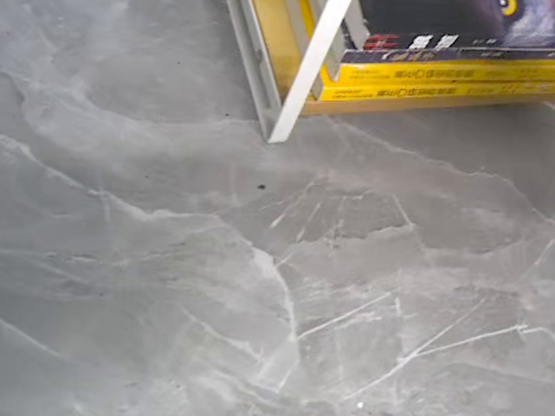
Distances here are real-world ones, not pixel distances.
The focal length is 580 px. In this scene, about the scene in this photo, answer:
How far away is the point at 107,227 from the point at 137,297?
0.125 ft

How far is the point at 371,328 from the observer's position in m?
0.329

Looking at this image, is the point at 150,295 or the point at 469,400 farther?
the point at 469,400

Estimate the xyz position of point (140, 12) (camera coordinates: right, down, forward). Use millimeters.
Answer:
(-80, -111, 377)

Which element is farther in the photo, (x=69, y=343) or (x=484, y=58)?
(x=484, y=58)

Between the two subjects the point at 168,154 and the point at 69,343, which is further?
the point at 168,154

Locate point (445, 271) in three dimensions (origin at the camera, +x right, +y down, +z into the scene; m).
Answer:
(0.109, 0.039, 0.359)

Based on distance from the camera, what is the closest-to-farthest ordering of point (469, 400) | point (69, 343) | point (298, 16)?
point (69, 343) < point (469, 400) < point (298, 16)

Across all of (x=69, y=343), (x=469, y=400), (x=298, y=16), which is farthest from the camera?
(x=298, y=16)

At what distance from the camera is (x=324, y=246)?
0.343m

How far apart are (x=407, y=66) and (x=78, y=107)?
0.604 feet

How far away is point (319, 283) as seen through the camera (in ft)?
1.091

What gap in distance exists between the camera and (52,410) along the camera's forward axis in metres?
0.274

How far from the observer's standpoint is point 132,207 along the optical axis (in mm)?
323

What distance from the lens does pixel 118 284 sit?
0.304m

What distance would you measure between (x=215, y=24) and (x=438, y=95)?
15.0 centimetres

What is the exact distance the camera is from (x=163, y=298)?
30.7cm

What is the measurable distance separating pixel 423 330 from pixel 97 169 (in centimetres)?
20.1

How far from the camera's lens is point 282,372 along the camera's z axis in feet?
1.007

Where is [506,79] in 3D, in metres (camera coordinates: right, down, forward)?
(0.154, -0.080, 0.369)

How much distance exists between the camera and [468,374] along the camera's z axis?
33.4 cm

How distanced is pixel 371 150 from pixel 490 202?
94 mm

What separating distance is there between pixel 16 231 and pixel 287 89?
15.3 cm
